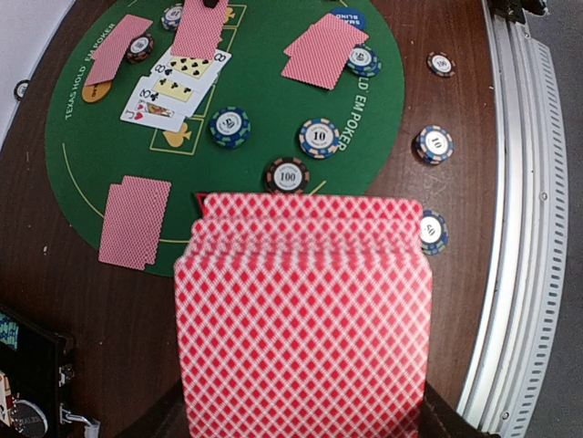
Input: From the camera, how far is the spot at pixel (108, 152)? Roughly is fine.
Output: roughly 0.31 m
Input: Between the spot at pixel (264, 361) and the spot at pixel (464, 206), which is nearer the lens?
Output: the spot at pixel (264, 361)
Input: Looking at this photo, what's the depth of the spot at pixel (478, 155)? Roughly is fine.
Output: roughly 0.31 m
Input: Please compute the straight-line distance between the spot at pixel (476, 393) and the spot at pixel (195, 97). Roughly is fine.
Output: roughly 0.47 m
